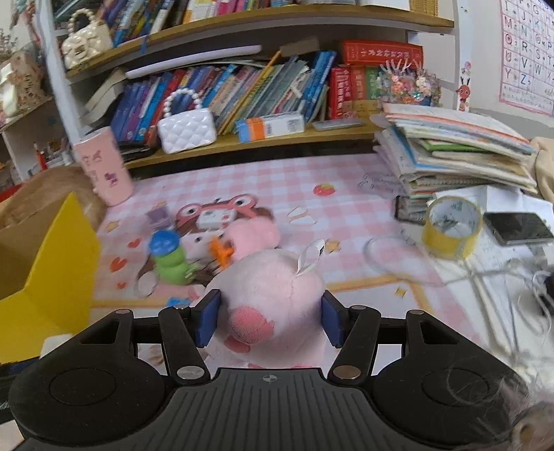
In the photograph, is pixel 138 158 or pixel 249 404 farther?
pixel 138 158

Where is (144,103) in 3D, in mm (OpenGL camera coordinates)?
(-325, 305, -548)

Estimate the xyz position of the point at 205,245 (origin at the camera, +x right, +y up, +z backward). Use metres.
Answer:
(-0.102, -0.028, -0.372)

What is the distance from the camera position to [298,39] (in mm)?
539

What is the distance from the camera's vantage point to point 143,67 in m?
0.459

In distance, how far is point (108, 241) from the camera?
40.5 cm

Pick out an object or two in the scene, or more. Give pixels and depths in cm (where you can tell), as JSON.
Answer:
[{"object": "yellow tape roll", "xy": [450, 226], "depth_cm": 33.1}, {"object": "pink plush pig", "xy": [274, 301], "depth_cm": 11.6}, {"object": "dark phone", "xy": [517, 228]}]

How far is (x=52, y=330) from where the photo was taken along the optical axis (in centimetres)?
20.4

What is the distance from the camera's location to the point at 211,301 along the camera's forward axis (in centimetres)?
11.3

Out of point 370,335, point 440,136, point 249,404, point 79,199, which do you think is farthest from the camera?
point 79,199

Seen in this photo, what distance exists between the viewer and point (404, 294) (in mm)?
271

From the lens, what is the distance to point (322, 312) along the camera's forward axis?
12.0 centimetres

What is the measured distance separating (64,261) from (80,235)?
73mm

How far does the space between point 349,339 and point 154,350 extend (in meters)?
0.253

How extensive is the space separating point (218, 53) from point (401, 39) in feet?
1.792

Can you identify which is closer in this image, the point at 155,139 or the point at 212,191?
the point at 212,191

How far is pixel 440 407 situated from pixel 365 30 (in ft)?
2.615

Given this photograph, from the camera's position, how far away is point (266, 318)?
11.2 cm
